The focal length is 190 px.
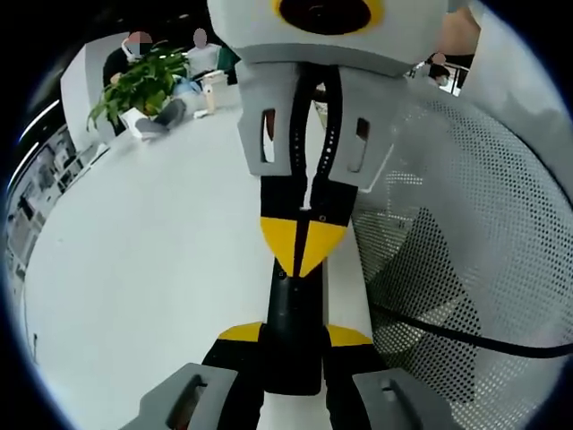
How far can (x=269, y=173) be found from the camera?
8.4cm

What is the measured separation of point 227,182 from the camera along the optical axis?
0.227 meters

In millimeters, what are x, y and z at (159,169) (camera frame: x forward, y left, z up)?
(265, 251, 114)

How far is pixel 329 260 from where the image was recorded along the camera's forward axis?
15.8cm

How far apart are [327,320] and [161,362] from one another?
13.9 cm

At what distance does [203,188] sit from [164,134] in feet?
1.293

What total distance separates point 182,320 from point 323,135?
349 mm

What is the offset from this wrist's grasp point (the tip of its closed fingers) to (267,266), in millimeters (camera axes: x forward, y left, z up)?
(30, 22, 22)

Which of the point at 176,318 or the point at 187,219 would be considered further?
the point at 187,219

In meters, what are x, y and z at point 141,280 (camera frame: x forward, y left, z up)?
(0.137, 0.157, -0.049)

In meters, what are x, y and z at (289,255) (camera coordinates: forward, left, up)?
(0.106, 0.004, -0.013)

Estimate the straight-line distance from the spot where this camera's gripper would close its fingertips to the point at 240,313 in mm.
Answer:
42

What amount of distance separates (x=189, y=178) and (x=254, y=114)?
22.0cm

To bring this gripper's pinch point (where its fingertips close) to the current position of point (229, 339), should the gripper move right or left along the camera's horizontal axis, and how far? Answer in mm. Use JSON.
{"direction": "left", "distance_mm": 31}

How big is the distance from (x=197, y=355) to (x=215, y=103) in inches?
23.91

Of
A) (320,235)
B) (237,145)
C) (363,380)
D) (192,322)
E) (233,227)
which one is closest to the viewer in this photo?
(363,380)

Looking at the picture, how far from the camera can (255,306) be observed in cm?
13.2

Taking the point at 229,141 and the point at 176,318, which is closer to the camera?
the point at 176,318

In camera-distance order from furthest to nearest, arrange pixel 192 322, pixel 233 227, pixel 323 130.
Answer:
1. pixel 323 130
2. pixel 233 227
3. pixel 192 322

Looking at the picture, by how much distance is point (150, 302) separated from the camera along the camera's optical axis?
12.6 cm

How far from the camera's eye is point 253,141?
0.255 feet

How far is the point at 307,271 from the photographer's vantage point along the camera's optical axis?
11.2 centimetres

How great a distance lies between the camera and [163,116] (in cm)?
39.6

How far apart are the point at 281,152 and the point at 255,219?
11.6 cm

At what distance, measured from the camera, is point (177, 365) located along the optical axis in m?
0.096

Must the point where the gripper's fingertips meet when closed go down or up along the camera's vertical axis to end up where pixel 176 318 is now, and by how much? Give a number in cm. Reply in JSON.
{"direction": "down", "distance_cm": 2.0}
